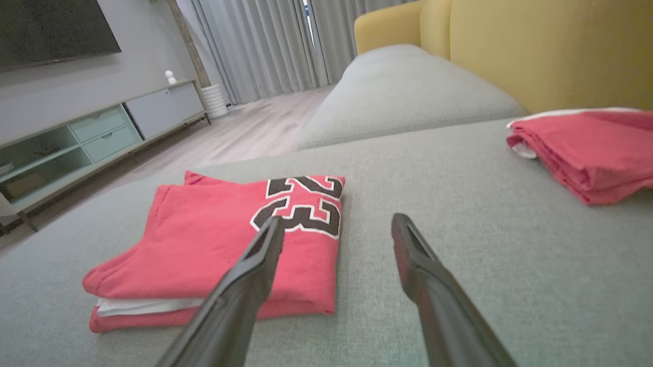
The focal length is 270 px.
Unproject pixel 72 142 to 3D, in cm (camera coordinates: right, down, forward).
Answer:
(-167.3, -27.4, 175.5)

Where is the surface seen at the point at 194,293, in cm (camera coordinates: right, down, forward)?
(-9.5, 8.0, 18.8)

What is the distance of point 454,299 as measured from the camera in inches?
2.58

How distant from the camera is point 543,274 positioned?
0.164 meters

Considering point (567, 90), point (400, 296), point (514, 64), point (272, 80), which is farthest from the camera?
point (272, 80)

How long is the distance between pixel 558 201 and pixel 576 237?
44mm

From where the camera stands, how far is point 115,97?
2359 millimetres

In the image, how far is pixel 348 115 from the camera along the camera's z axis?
0.690 m

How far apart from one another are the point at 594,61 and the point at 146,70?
3331mm

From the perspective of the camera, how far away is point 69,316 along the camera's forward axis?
23.9cm

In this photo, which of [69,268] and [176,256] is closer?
[176,256]

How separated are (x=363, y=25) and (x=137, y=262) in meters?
2.815

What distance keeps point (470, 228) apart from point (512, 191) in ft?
0.221

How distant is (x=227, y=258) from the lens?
0.650ft

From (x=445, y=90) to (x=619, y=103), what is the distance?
337 millimetres

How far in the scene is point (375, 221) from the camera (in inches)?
9.48

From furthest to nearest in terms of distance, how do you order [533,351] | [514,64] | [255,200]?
[514,64], [255,200], [533,351]

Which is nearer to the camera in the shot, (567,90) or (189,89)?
(567,90)

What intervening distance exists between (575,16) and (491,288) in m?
0.558

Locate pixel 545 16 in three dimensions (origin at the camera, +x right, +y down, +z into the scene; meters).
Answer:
(0.435, -0.333, 0.517)

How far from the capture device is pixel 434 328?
0.065 meters

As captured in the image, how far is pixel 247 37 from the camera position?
360.2 cm

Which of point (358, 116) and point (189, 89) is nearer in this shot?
point (358, 116)
